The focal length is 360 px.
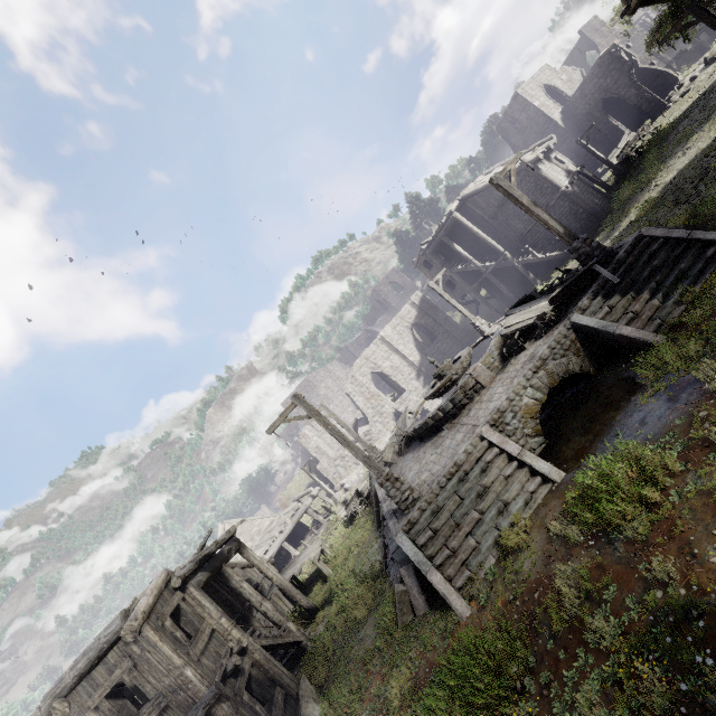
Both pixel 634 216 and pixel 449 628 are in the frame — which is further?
pixel 634 216

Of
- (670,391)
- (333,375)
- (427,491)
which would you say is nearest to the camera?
(670,391)

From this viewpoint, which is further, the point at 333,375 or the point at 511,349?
the point at 333,375

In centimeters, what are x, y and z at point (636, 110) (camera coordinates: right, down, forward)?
(2536, -2260, 3266)

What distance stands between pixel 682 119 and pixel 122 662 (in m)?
38.9

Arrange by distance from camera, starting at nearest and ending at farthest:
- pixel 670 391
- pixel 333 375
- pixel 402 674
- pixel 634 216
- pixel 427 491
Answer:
pixel 670 391 < pixel 402 674 < pixel 427 491 < pixel 634 216 < pixel 333 375

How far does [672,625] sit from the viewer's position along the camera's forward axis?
434 cm

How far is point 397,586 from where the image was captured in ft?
31.1

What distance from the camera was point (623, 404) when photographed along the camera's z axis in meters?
8.39

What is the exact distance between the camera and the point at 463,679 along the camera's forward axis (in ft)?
20.0

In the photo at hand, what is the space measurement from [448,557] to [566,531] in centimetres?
303

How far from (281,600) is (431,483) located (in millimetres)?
12272

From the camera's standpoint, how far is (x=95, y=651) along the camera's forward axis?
890cm

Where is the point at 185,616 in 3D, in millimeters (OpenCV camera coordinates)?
(-5088, 7624, 10539)

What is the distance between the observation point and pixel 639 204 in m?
20.1

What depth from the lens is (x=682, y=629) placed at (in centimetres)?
417

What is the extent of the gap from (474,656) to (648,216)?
21.0 metres

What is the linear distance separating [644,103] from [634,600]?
3984 centimetres

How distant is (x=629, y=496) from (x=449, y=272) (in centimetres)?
2826

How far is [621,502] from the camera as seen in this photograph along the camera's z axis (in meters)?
5.93

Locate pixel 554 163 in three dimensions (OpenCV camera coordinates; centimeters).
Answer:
(1447, -1431, 2639)

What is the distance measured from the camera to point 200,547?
12297 mm

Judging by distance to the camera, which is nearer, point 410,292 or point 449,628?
point 449,628
